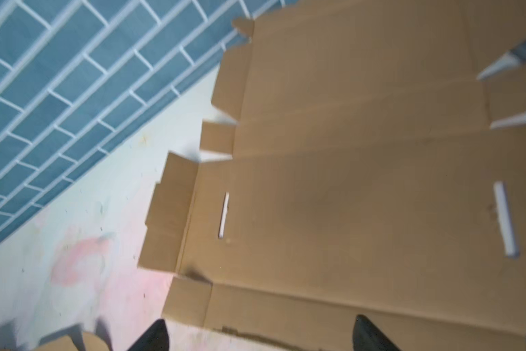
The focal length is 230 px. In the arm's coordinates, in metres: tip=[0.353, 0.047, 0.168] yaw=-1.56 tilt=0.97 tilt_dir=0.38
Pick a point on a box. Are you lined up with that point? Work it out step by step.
Box: pixel (352, 217)
Where the gripper would land, going straight down: (330, 314)
Gap right in the image ≈ 0.033 m
Gap up in the image ≈ 0.086 m
Image right, in the arm's axes = (cos(yaw), sin(yaw)) = (cos(-1.56), sin(-1.56)) = (0.011, -1.000)
Image up, in the arm's axes = (-sin(yaw), cos(yaw)) = (1.000, 0.011)
Move = gap right · image right + gap up · image up = 0.033 · (0.011, -1.000) + 0.086 · (1.000, 0.011) = (0.086, -0.032) m
Target = tip + move = (0.353, 0.047) + (0.086, -0.032) = (0.439, 0.015) m
Distance to move = √(0.086² + (-0.032)²) = 0.092 m
Lined up (within 0.02 m)? 0.092 ≥ 0.02, so no
